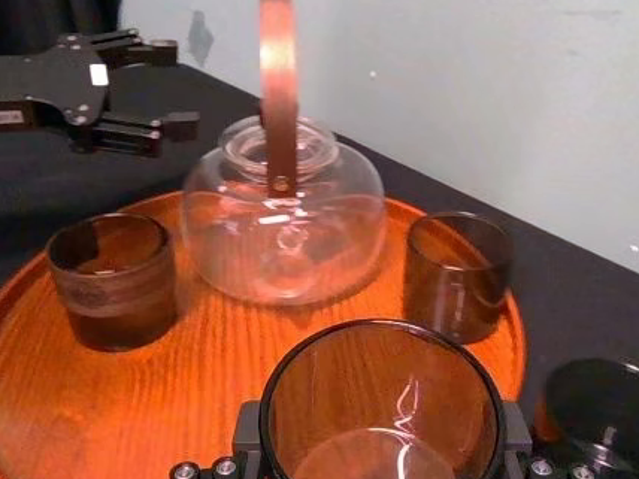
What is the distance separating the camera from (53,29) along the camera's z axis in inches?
36.94

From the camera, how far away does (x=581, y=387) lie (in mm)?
276

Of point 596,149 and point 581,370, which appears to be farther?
point 596,149

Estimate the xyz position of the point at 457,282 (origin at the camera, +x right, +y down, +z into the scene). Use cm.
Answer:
(7.9, 2.5, 33.1)

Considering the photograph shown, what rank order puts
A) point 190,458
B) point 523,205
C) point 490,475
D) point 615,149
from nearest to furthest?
point 490,475
point 190,458
point 615,149
point 523,205

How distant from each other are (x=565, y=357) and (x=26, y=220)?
428 millimetres

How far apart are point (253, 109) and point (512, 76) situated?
0.35m

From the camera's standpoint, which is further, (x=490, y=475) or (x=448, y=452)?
(x=448, y=452)

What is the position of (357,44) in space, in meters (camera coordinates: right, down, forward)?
(0.039, -0.195, 0.587)

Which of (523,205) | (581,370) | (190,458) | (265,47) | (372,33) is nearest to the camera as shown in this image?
(581,370)

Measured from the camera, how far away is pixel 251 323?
1.239ft

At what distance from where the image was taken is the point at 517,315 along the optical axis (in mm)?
355

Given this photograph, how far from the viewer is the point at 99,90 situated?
1.224 feet

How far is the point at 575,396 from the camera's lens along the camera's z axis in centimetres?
27.9

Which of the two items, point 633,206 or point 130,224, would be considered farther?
point 633,206

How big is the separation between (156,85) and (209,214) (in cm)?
48.1

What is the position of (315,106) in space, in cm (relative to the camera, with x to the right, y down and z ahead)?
(-0.3, -15.1, 67.4)

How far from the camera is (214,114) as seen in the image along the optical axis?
0.71m

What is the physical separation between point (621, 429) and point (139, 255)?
0.993ft

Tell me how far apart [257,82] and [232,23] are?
0.265ft

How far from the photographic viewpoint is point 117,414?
31.8cm

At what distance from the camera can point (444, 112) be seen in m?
0.53

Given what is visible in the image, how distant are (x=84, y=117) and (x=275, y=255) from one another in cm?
14.0
